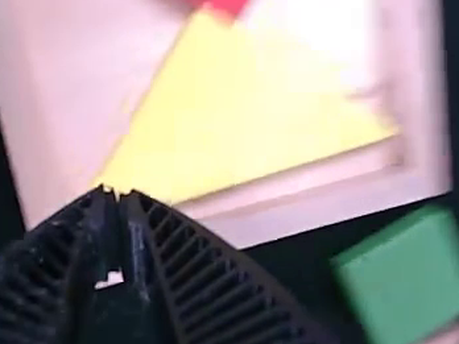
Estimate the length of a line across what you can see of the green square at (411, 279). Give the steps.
Real size ≈ 3.6 cm
Edges: (384, 228), (438, 331)
Apparent size = √((438 - 384)² + (331 - 228)²) = 116 px
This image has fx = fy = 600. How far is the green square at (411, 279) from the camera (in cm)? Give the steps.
Distance = focal length × real size / apparent size = 600 × 3.6 / 116 = 18.6 cm
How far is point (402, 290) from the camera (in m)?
0.184
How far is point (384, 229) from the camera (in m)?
0.189
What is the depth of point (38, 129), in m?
0.164
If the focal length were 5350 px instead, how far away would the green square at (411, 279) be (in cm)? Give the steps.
Distance = focal length × real size / apparent size = 5350 × 3.6 / 116 = 166.0 cm
